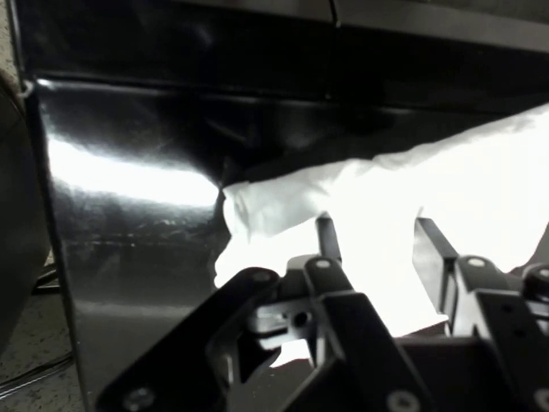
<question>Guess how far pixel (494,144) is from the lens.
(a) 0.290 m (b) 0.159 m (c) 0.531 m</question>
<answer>b</answer>
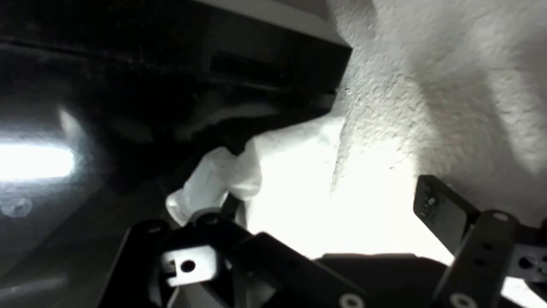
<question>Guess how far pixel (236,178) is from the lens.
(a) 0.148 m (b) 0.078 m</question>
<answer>a</answer>
